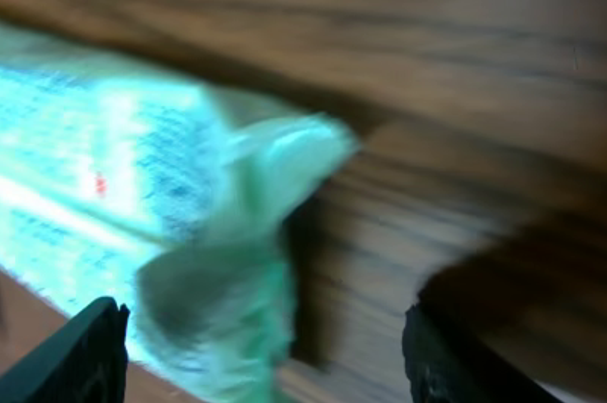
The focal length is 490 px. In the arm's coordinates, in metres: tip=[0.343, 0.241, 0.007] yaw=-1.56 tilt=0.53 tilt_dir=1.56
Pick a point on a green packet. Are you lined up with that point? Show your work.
Green packet: pixel (132, 171)
Spot straight below the gripper: (314, 280)
Gap right in the picture ≈ -0.035 m
Gap up in the picture ≈ 0.024 m
Picture right, in the arm's axes = (cos(yaw), sin(yaw)) = (cos(-1.56), sin(-1.56)) = (0.011, -1.000)
Picture up, in the arm's axes = (-sin(yaw), cos(yaw)) = (1.000, 0.011)
Move = gap right × picture right + gap up × picture up = -0.035 × (0.011, -1.000) + 0.024 × (1.000, 0.011) = (0.024, 0.035) m
Goal = tip + move = (0.343, 0.241) + (0.024, 0.035) = (0.367, 0.276) m
Distance to move = √(0.024² + 0.035²) = 0.042 m
Lined up (within 0.02 m)? 0.042 ≥ 0.02, so no
